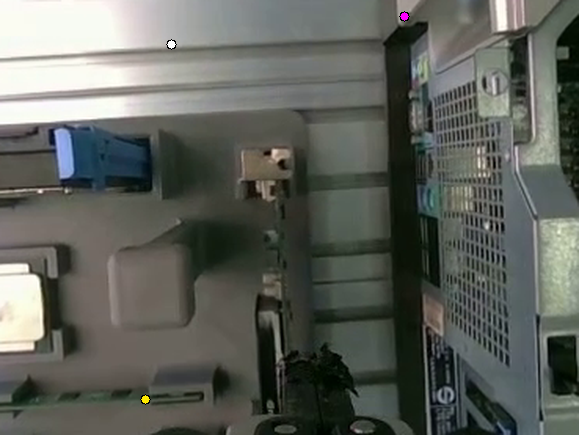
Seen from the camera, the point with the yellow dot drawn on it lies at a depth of 34.0cm.
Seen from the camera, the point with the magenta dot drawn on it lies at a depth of 29.5cm.
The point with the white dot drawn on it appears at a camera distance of 35.8cm.
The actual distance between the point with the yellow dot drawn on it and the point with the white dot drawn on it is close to 20.1cm.
